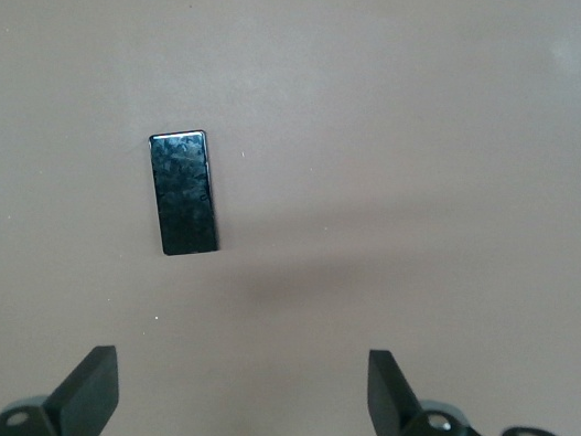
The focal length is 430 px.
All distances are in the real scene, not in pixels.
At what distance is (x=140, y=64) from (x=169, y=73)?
0.037 m

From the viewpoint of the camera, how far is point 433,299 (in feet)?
1.934

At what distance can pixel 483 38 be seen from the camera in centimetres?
53.4

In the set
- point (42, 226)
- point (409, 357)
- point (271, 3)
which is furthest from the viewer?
point (409, 357)

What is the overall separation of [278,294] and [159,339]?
17.6 cm

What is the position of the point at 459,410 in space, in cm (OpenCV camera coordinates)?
(23.9, 27.2, 61.9)

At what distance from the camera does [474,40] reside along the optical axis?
0.534m

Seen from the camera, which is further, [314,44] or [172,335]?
[172,335]

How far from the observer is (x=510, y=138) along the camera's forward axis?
0.556m

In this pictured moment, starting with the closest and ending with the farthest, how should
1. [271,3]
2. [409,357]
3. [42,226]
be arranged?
[271,3] < [42,226] < [409,357]

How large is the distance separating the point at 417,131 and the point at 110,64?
1.307 feet

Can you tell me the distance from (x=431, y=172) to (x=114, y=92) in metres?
0.421

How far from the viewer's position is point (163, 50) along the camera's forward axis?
52.0 centimetres

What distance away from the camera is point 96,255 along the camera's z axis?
561 mm

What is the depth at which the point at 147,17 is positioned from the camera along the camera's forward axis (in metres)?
0.512

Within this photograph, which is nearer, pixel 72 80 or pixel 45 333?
pixel 72 80

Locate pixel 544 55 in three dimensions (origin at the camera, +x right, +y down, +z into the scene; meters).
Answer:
(0.321, -0.205, 0.540)

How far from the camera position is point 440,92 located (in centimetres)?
54.3

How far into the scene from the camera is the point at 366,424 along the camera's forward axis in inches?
24.30

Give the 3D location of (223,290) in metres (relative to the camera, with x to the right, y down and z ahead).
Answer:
(-0.091, 0.098, 0.576)

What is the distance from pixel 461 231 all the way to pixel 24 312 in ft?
1.969

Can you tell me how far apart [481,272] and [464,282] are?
0.084ft

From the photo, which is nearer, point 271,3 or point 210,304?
point 271,3
